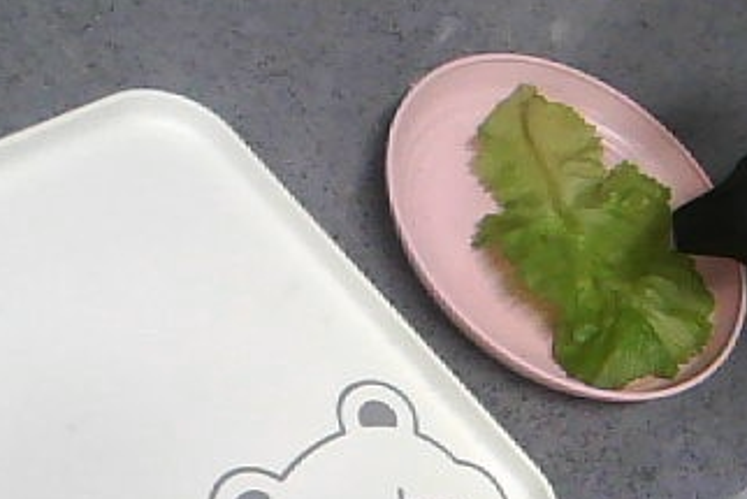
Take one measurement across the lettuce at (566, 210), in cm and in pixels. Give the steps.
Actual size ≈ 16.2 cm
Edge pixels: (494, 107), (677, 367)
Size in pixels = √((677 − 494)² + (367 − 107)²) = 318 px
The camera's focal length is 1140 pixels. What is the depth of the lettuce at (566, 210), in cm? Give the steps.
Distance from the camera = focal length × actual size / size in pixels = 1140 × 16.2 / 318 = 58.1 cm
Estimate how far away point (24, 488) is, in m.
0.396
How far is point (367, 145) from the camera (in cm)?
54.8
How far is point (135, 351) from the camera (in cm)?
43.8
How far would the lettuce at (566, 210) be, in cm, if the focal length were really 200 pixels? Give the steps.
Distance from the camera = focal length × actual size / size in pixels = 200 × 16.2 / 318 = 10.2 cm
